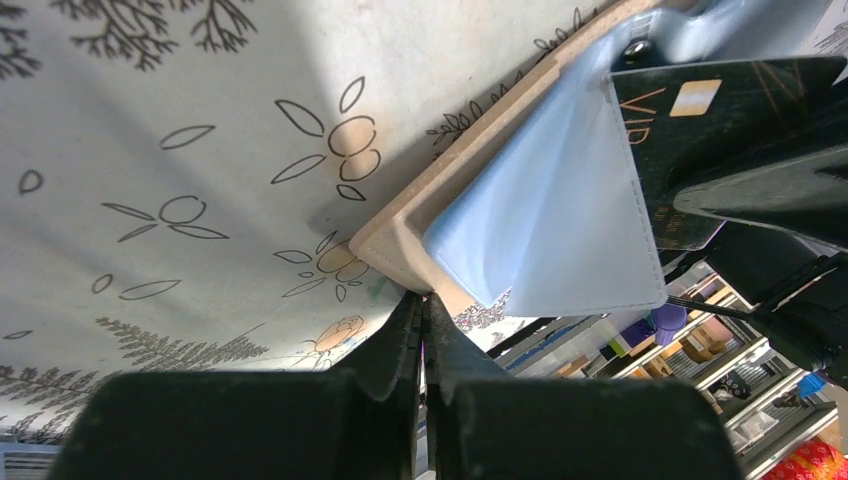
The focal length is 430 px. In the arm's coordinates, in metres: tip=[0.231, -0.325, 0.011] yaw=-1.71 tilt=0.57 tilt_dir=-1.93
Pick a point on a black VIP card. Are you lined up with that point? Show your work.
Black VIP card: at (702, 109)
Going straight down, the gripper lands at: (417, 295)
Error right in the image ≈ 0.074 m
Error up in the image ≈ 0.063 m
Image right, in the arm's axes = (cos(yaw), sin(yaw)) = (cos(-1.71), sin(-1.71)) = (-0.139, -0.990)
Image up, in the arm's axes = (-sin(yaw), cos(yaw)) = (0.990, -0.139)
Move = error right · image right + error up · image up = 0.074 · (-0.139, -0.990) + 0.063 · (0.990, -0.139) = (0.052, -0.082) m
New position = tip + move = (0.231, -0.325) + (0.052, -0.082) = (0.283, -0.407) m
Length of the move = √(0.052² + (-0.082)²) = 0.097 m
Lined up (within 0.02 m)? 0.097 ≥ 0.02, so no
